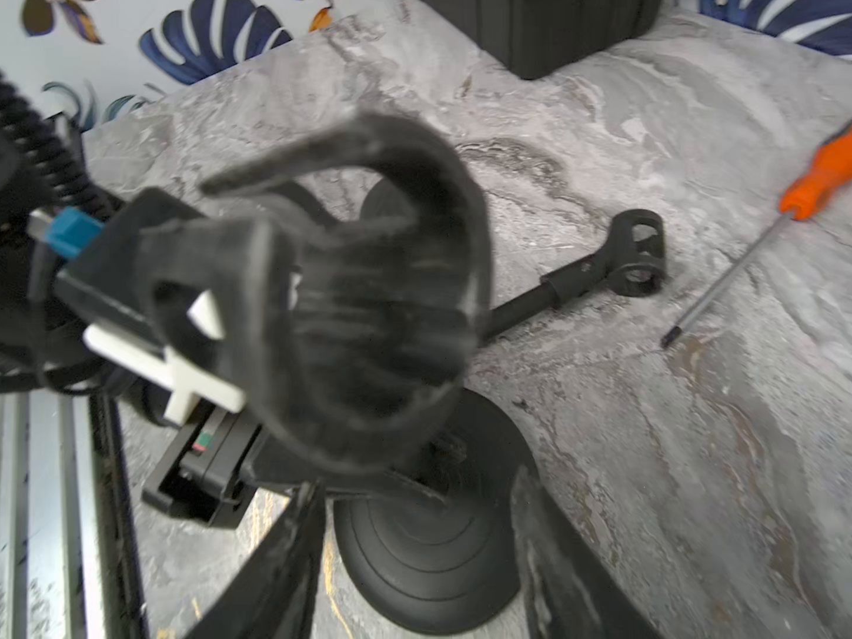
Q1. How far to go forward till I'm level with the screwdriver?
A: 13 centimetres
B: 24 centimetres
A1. B

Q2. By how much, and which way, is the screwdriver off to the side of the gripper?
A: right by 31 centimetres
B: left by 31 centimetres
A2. A

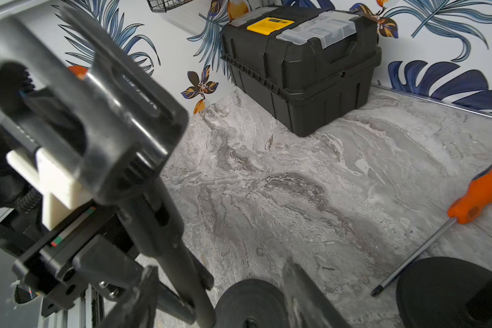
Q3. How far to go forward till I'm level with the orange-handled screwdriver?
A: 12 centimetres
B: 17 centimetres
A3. B

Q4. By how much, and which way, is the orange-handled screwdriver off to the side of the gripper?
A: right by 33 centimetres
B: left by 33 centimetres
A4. A

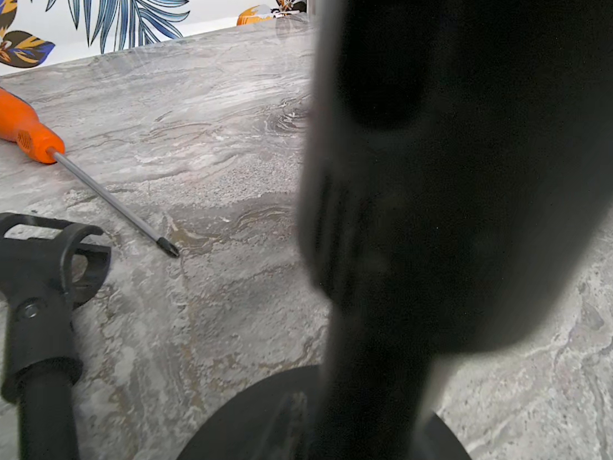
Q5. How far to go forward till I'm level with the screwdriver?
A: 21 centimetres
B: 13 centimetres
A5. A

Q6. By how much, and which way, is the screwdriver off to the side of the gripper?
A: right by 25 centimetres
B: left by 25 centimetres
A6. B

